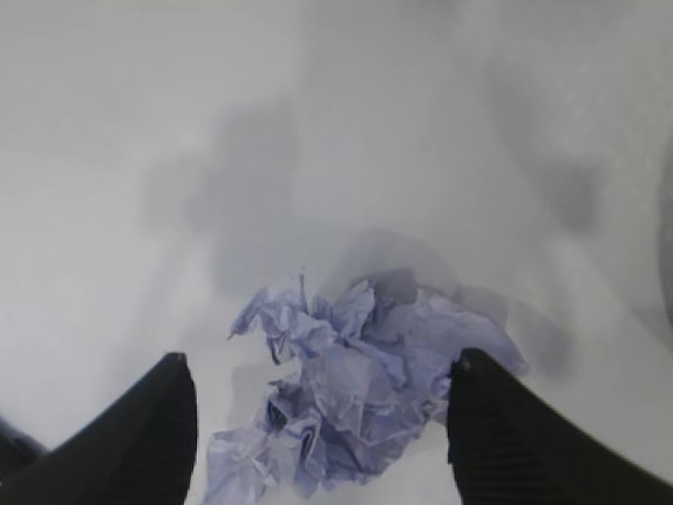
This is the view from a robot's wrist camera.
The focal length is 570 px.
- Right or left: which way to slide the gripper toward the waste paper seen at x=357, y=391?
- right
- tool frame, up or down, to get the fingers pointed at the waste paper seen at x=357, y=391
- down
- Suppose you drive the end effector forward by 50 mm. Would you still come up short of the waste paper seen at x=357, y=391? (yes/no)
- no
